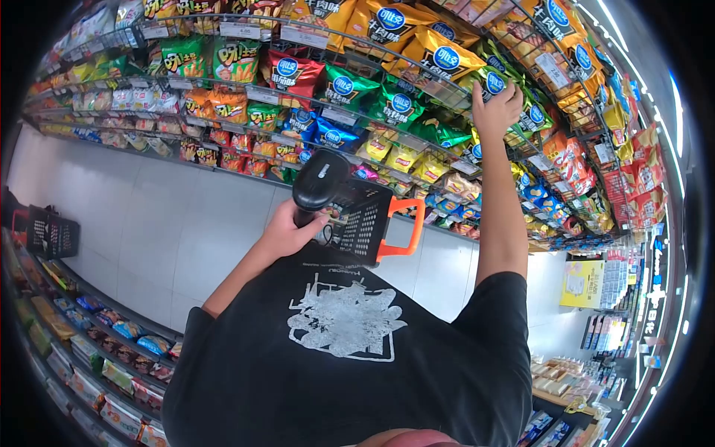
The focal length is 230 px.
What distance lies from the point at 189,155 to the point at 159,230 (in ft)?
1.935

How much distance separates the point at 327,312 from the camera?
312 mm

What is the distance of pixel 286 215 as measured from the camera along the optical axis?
357 millimetres

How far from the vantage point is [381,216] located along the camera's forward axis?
1.101 meters

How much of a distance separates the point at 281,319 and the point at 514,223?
15.77 inches

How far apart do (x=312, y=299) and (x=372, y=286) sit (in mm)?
120

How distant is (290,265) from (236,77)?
1.809 ft

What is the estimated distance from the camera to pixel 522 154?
0.615 meters

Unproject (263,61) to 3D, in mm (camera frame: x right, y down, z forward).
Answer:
(-275, -511, 561)

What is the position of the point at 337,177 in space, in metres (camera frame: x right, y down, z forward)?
(-0.018, -0.066, 0.333)

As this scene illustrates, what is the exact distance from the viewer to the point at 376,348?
9.80 inches

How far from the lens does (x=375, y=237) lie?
1067mm

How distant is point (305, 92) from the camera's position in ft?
1.883

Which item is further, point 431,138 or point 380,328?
point 431,138

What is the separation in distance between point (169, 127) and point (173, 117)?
225 mm

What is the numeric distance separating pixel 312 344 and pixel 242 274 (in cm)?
20.1

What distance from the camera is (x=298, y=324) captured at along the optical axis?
10.36 inches

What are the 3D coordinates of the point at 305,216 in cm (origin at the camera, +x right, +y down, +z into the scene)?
(-7.1, -0.9, 36.6)

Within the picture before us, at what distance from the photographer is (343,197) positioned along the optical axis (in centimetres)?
142.0
